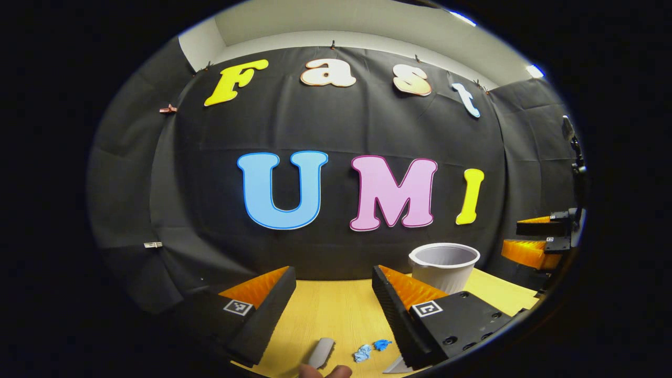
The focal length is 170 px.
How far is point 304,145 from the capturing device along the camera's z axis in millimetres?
495

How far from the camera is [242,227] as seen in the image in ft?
1.641

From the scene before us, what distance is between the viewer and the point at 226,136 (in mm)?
470

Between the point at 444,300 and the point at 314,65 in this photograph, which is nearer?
the point at 444,300

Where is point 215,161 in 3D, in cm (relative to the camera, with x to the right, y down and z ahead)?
(-42.0, -12.0, 47.3)

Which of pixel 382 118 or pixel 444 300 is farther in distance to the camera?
pixel 382 118

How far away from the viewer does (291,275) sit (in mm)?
134

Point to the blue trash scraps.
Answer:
(368, 349)

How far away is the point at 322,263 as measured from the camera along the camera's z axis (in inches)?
21.44

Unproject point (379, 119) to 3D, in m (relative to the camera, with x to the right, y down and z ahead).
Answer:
(0.150, -0.278, 0.508)

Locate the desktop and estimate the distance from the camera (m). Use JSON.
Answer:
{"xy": [331, 310], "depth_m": 0.417}

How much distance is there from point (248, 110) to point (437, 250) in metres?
0.836

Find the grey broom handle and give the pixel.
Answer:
[321,353]

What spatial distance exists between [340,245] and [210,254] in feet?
1.705

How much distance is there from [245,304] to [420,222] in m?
0.601

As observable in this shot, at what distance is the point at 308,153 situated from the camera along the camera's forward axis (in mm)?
494

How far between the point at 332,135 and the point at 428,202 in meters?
0.427

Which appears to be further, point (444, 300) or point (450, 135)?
point (450, 135)

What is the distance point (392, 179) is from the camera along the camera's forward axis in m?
0.522

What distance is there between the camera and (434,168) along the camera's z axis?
532 millimetres
